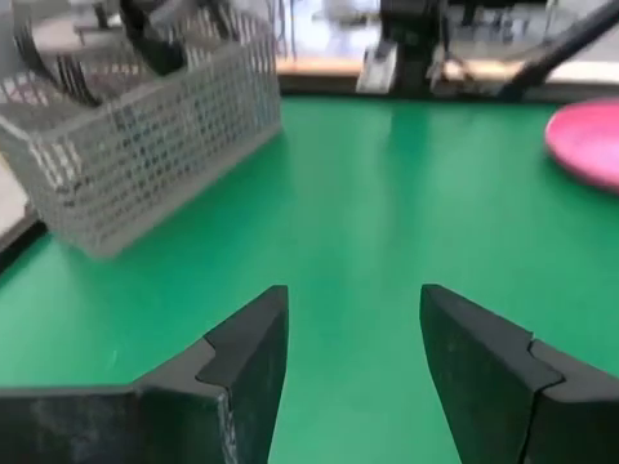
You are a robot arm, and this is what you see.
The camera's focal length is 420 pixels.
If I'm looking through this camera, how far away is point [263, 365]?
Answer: 78 mm
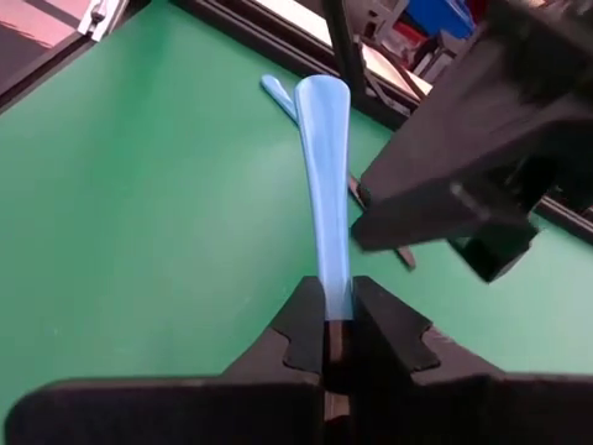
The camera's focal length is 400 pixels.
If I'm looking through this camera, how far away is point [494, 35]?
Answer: 132 mm
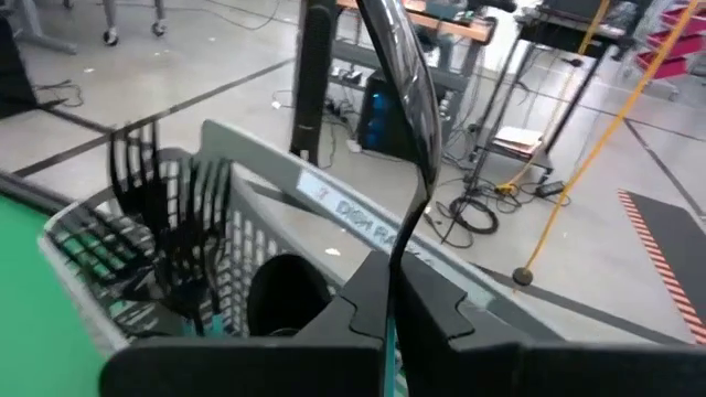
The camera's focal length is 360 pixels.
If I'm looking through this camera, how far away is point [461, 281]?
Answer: 137 mm
